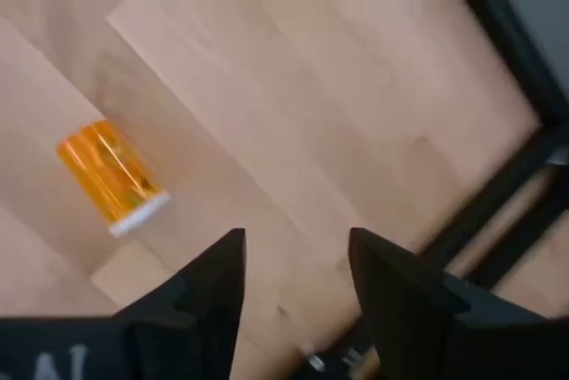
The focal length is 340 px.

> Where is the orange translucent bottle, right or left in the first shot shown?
left
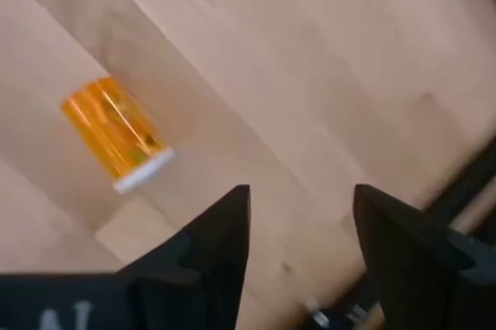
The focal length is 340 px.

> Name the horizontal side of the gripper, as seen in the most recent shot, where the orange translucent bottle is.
left
